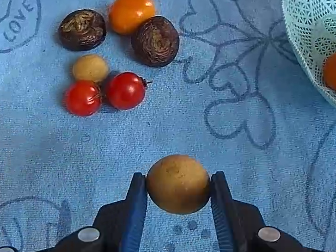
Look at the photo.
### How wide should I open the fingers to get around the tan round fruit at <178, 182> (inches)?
It measures about 1.0 in.

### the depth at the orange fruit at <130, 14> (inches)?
8.8 in.

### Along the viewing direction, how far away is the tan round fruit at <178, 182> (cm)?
Close to 10.9 cm.

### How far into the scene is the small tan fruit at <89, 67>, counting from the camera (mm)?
It's about 210 mm away.

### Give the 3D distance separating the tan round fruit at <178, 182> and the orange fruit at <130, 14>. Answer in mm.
I get 162 mm.

